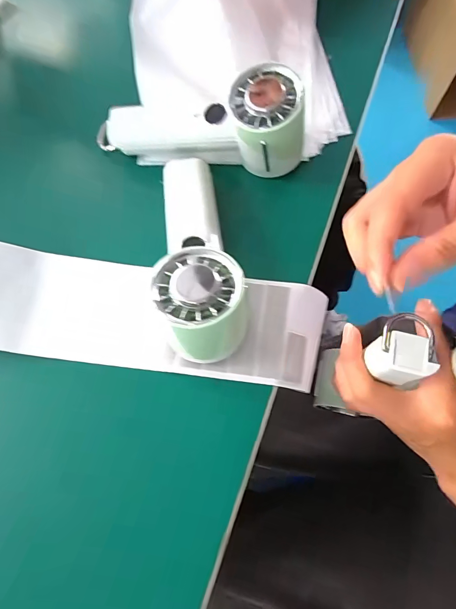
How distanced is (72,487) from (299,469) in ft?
0.908

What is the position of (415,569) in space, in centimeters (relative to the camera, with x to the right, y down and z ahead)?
(19.9, 28.2, 32.3)

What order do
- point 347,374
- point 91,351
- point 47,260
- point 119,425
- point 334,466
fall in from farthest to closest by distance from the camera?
point 119,425 → point 334,466 → point 47,260 → point 91,351 → point 347,374

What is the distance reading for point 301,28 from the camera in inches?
15.81

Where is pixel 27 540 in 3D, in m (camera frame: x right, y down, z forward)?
(-0.209, 0.250, 0.348)

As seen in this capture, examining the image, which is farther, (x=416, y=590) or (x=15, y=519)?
(x=15, y=519)

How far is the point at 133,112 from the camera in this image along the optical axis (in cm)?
34.0

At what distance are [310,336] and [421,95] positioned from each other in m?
1.456

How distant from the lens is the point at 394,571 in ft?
1.077

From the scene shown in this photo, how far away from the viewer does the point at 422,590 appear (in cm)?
30.8

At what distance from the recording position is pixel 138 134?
331 millimetres

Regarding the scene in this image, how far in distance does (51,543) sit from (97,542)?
47 mm

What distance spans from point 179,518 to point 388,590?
24.1cm

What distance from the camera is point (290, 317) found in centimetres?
28.1

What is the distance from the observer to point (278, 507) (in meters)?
0.393

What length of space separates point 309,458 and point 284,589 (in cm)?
13.8

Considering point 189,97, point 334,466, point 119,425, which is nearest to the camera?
point 189,97

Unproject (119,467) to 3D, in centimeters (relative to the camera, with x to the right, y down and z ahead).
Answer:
(-14.3, 21.8, 44.0)

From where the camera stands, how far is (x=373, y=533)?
35.9cm

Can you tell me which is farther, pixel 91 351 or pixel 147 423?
pixel 147 423

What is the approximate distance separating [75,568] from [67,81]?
542 mm

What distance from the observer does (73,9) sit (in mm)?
506

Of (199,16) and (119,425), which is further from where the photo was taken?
(119,425)
